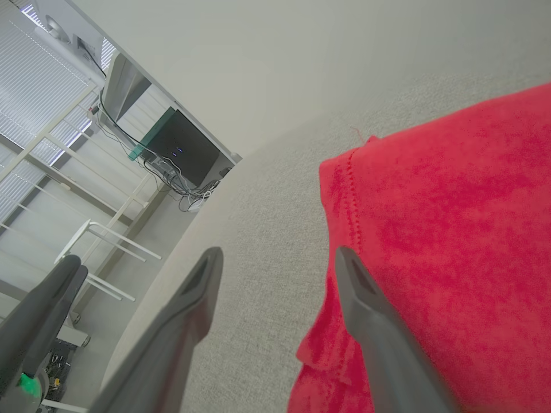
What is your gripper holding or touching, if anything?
Nothing is clearly held between the gripper's fingers, though one finger overlaps the fabric in view and may be touching it.
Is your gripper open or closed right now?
It is open.
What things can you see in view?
I can see a red cloth on a light grey surface, with white metal frames, a dark screen-like panel, tangled cables and window blinds in the background.
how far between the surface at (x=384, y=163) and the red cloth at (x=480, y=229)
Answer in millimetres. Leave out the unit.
40
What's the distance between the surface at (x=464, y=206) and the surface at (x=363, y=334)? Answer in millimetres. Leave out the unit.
57
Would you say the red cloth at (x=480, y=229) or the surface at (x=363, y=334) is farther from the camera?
red cloth at (x=480, y=229)
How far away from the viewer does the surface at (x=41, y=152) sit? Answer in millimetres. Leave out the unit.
2161
